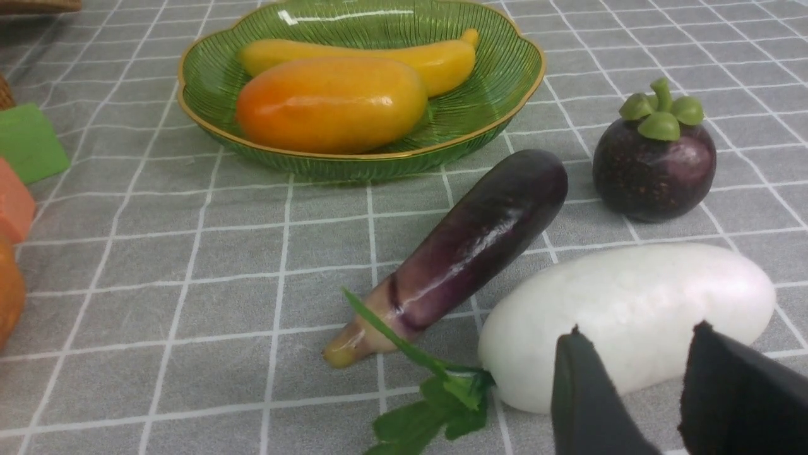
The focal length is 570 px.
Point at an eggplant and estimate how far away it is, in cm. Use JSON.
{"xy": [479, 243], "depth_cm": 27.2}
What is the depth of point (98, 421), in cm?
24.3
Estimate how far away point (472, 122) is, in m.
0.406
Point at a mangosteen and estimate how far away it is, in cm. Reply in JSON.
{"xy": [654, 161], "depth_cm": 29.6}
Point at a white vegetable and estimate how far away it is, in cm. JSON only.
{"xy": [630, 304], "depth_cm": 21.4}
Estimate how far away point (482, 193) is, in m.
0.295
